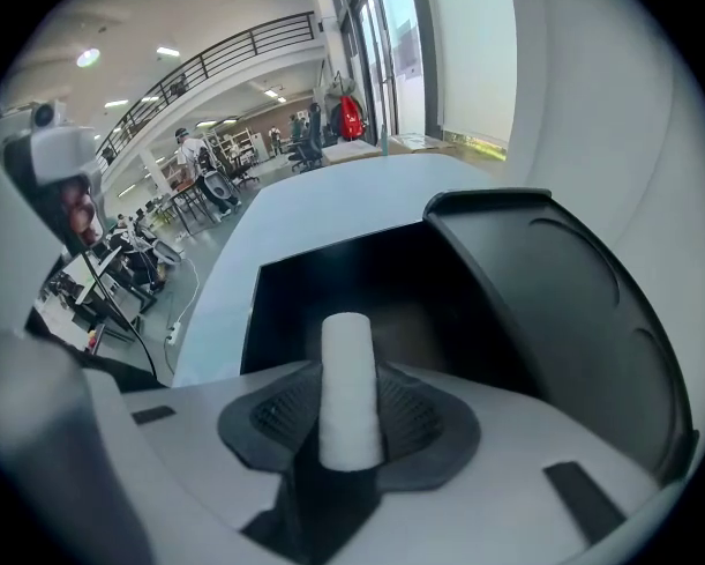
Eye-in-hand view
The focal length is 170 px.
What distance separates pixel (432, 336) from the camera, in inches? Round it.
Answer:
Around 5 in
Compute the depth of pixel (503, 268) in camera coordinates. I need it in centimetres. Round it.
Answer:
Around 7 cm
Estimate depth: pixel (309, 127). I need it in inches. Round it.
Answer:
Around 87 in
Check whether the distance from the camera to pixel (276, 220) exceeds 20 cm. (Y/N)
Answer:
Y
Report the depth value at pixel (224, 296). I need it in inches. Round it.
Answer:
Around 8 in
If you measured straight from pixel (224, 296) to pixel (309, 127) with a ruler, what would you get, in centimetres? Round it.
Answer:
Around 328 cm
